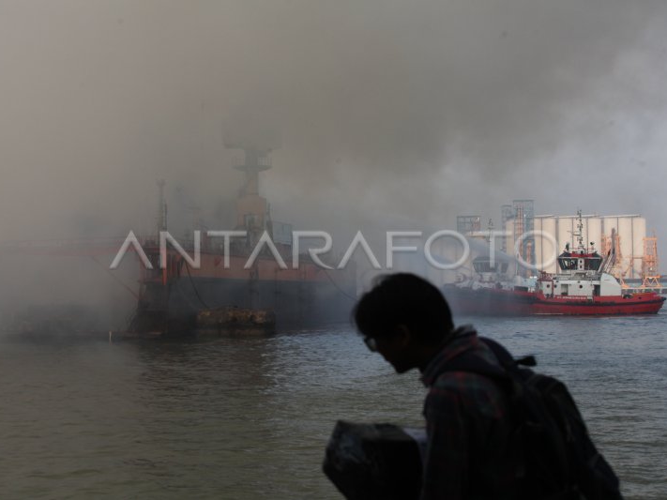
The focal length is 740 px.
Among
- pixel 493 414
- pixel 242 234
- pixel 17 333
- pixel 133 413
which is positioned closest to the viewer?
pixel 493 414

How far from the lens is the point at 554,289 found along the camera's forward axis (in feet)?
220

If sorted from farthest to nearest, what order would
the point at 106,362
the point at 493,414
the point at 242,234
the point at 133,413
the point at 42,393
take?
the point at 242,234, the point at 106,362, the point at 42,393, the point at 133,413, the point at 493,414

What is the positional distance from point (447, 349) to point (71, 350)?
35.8m

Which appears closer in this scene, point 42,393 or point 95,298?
point 42,393

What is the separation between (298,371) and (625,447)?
13631 mm

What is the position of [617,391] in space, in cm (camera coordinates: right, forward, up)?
(736, 1920, -367)

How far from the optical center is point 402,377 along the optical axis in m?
23.3

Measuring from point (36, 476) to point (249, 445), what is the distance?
330cm

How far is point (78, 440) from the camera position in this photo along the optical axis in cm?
1306

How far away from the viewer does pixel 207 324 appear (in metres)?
43.0

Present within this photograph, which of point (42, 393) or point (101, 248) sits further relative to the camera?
point (101, 248)

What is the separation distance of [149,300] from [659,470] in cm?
3655

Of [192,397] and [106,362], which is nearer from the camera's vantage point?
[192,397]

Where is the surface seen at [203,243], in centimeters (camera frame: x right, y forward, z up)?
(-966, 5498, 49)

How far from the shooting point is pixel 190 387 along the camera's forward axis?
2024 centimetres

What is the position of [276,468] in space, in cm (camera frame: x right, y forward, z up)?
(-82, 1059, -312)

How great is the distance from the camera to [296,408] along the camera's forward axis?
16.4m

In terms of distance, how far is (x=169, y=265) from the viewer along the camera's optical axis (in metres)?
44.7

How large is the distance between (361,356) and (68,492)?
70.4 feet

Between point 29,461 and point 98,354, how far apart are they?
22.5m

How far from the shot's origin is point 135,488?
9588 mm

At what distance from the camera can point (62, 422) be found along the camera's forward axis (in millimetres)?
15113
